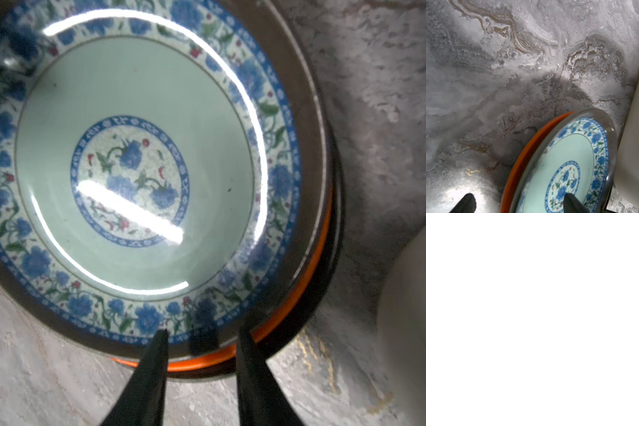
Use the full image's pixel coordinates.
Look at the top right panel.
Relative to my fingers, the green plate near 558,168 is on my right.
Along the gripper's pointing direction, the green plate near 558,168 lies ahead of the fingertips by 4.6 cm.
